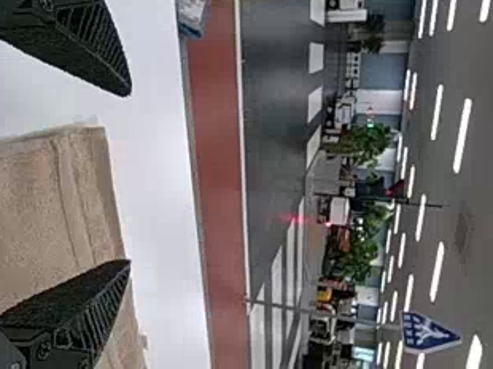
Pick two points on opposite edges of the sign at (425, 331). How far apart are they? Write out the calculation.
Actual size ≈ 42.3 cm
Endpoints: (402, 333), (450, 329)
Size in the image = √((450 - 402)² + (333 - 329)²) = 48 px
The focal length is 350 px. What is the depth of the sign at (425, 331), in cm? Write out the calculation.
Distance = focal length × actual size / size in the image = 350 × 42.3 / 48 = 308.4 cm
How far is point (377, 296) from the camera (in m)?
12.743
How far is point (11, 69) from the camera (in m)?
0.242
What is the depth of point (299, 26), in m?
5.287
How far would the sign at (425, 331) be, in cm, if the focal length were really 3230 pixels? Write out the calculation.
Distance = focal length × actual size / size in the image = 3230 × 42.3 / 48 = 2846.4 cm
